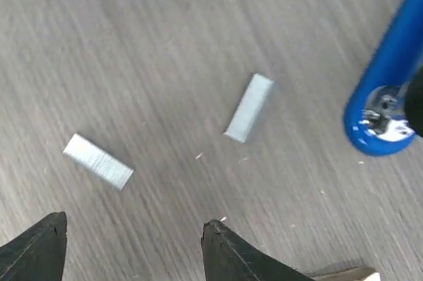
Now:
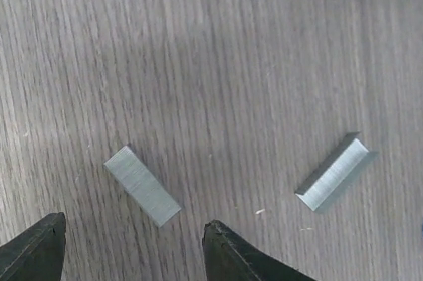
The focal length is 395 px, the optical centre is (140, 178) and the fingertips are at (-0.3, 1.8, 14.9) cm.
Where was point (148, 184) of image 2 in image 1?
[102, 159]
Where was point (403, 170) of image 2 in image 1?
[309, 89]
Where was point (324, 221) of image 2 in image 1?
[256, 149]
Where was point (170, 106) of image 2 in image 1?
[101, 95]
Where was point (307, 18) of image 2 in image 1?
out of view
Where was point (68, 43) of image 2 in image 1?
[11, 71]
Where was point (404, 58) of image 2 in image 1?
[278, 2]
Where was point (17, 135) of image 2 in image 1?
out of view
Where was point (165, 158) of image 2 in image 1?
[108, 134]
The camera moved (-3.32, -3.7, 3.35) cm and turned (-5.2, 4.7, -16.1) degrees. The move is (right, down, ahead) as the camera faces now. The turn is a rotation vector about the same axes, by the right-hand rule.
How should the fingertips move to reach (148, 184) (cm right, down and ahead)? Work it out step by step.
In image 1: (102, 159)
Lens distortion: small
With the camera's turn undone = (102, 159) rotated by (5.2, -4.7, 16.1) degrees = (81, 108)
Shift in y = 108 − 184 = -76 px
Pixels from centre = 108 − 178 = -70 px
Depth = (focal length × move down − pixels from centre × move ahead) ÷ shift = (395 × (-3.7) − (-70) × 3.35) ÷ (-76) = (-1461.5 − (-234.5)) ÷ (-76) = -1227 ÷ (-76) = 16.1 cm
Right of the camera = (x − centre x) × depth ÷ focal length = (148 − 140) × 16.1 ÷ 395 = 0.3 cm
Down from the camera = (y − centre y) × depth ÷ focal length = (184 − 178) × 16.1 ÷ 395 = 0.2 cm
Offset = (right, down, depth) − fingertips = (0.3, 0.2, 16.1) − (-0.3, 1.8, 14.9) = (0.6, -1.6, 1.2) cm
Between the fingers? no
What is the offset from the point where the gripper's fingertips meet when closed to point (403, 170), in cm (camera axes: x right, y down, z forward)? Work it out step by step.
In image 1: (309, 89)
Lens distortion: small
With the camera's turn undone = (309, 89) rotated by (5.2, -4.7, 16.1) degrees = (298, 100)
Shift in x = 298 − 403 = -105 px
Pixels from centre = 298 − 140 = 158 px
Depth = (focal length × move right − pixels from centre × move ahead) ÷ shift = (395 × (-3.32) − 158 × 3.35) ÷ (-105) = (-1311.4 − 529.3) ÷ (-105) = -1840.7 ÷ (-105) = 17.5 cm
Right of the camera ≈ 11.8 cm
Down from the camera ≈ -0.4 cm
Offset = (right, down, depth) − fingertips = (11.8, -0.4, 17.5) − (-0.3, 1.8, 14.9) = (12.1, -2.2, 2.6) cm
Between the fingers? no
